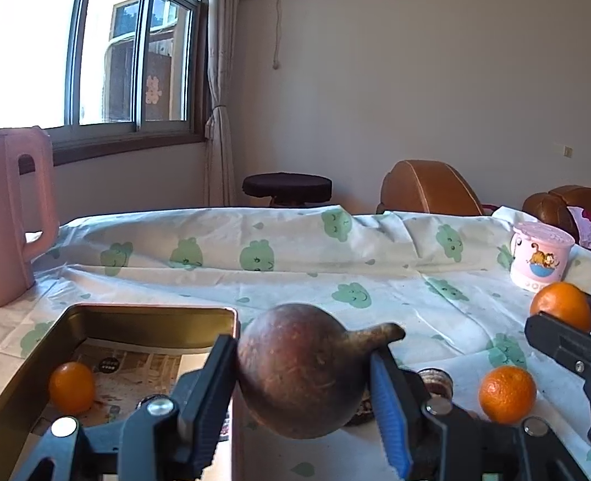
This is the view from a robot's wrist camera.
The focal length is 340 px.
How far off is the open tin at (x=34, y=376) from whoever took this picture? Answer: 6.5 in
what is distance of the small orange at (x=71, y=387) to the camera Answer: 6.7 in
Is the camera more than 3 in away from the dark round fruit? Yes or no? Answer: yes
